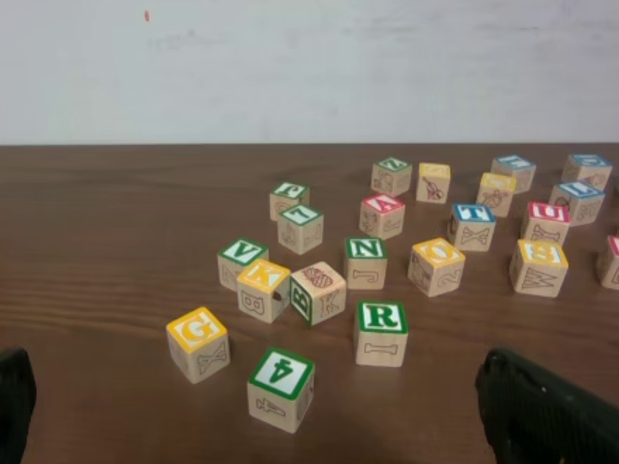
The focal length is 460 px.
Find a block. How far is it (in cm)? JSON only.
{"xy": [280, 383], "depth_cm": 25.6}
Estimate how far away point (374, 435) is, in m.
0.26
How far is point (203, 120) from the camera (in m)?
0.62
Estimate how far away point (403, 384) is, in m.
0.29
